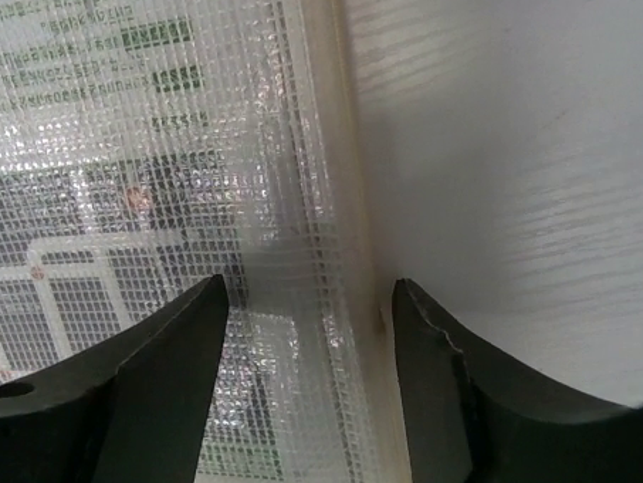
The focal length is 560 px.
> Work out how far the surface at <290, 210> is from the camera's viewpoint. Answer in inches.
5.7 inches.
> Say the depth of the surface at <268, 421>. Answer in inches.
6.8 inches.
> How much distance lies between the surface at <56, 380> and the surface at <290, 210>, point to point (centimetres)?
7.5 centimetres.
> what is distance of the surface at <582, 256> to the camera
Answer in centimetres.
13.3 centimetres.
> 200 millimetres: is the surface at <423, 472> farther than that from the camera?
No.
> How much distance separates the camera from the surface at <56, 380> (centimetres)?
8.2 centimetres.
